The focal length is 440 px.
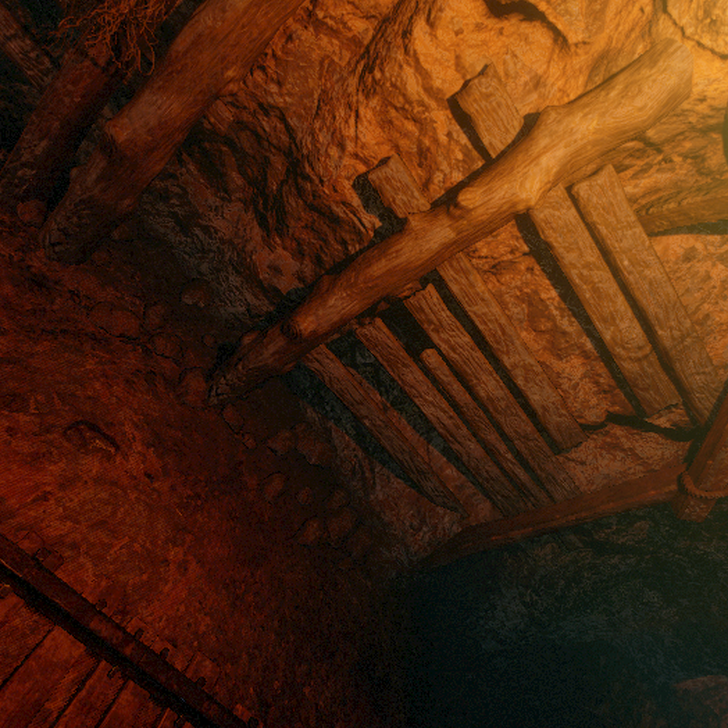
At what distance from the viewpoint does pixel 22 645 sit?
218 cm

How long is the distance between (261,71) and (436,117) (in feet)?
3.94

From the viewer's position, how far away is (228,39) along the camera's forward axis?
7.83 feet

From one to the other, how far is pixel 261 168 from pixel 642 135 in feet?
8.65

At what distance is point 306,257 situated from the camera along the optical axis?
375cm

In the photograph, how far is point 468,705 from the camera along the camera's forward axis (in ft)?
14.6

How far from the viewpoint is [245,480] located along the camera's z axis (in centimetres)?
370

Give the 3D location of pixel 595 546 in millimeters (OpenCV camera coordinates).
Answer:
(2309, 1824, 4390)

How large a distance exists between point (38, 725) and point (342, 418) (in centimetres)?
299

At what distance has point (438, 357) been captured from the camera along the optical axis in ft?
11.5

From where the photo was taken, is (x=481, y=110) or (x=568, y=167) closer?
(x=568, y=167)

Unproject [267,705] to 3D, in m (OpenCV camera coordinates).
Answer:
(-0.64, 2.28, 2.98)

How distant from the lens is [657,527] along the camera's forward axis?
4.23m

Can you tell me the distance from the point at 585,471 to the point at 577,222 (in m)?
2.24

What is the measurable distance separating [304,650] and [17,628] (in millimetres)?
1976

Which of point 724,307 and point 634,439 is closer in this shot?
point 724,307

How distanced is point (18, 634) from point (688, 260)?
4431 millimetres

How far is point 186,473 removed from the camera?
10.6ft

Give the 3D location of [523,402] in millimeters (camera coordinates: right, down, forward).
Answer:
(1382, 333, 3834)

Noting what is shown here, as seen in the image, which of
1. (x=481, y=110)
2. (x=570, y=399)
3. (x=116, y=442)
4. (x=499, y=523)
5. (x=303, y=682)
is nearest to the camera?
(x=481, y=110)

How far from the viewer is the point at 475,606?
4.99 meters

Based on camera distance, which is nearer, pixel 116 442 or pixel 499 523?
pixel 116 442

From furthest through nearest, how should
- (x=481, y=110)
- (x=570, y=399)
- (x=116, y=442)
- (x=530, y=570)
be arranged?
1. (x=530, y=570)
2. (x=570, y=399)
3. (x=116, y=442)
4. (x=481, y=110)
